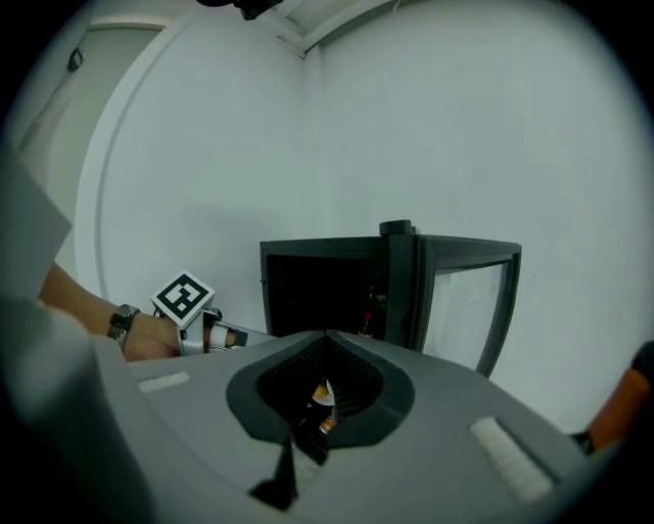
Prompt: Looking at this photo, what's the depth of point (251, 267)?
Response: 646 millimeters

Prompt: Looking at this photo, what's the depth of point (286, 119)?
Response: 691 millimeters

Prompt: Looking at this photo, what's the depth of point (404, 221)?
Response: 145 millimeters

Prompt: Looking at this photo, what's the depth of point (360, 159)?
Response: 619 millimeters

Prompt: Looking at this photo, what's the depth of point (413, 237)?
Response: 128 millimeters

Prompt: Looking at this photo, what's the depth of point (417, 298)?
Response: 129 millimeters

